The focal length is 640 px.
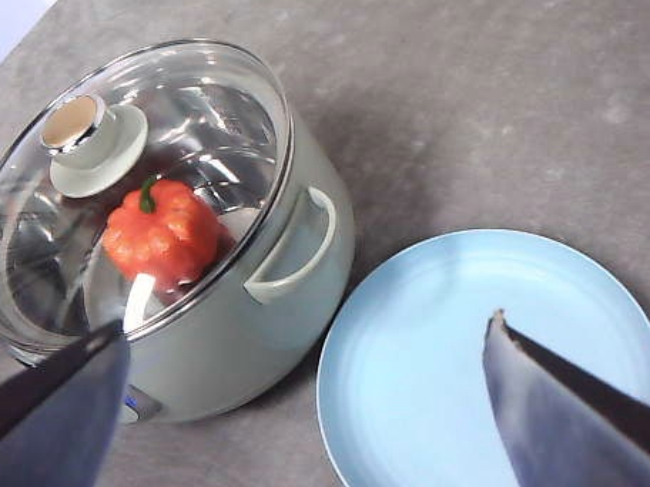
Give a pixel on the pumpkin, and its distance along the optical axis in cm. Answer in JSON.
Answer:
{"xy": [164, 232], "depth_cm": 42.7}

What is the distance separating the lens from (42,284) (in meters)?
0.45

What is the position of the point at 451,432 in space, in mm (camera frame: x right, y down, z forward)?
(76, 113, 396)

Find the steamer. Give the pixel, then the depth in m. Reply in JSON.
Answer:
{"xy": [270, 301], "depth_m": 0.372}

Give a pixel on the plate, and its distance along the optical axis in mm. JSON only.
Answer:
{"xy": [468, 429], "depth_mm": 394}

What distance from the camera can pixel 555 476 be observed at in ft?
0.35

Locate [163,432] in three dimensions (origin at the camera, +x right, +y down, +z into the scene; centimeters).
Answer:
(-11.7, 13.6, 47.0)

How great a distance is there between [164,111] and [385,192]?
0.600 feet

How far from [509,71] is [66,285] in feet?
1.27

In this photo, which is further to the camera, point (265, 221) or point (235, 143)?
point (235, 143)

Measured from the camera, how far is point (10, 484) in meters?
0.09

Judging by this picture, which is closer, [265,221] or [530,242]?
[265,221]

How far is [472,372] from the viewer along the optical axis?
411mm

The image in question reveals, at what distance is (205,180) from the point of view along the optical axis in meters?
0.52

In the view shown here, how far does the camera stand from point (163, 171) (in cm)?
51.1

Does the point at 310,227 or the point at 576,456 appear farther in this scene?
the point at 310,227

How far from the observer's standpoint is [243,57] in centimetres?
44.1

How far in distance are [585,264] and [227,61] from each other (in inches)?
10.72

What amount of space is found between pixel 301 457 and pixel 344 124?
0.28m

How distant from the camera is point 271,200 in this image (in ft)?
1.19
